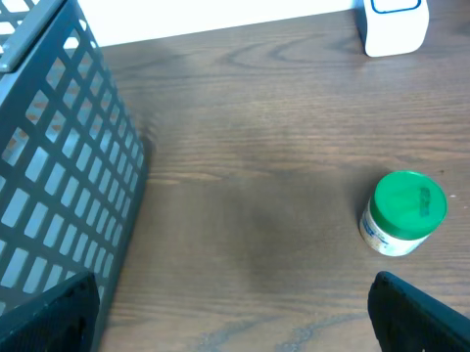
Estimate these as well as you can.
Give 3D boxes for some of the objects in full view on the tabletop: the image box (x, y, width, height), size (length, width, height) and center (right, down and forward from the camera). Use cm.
small jar with green lid: [359, 171, 88, 85], [6.5, 6.1, 9.3], [17.2, 4.6, 33.9] cm

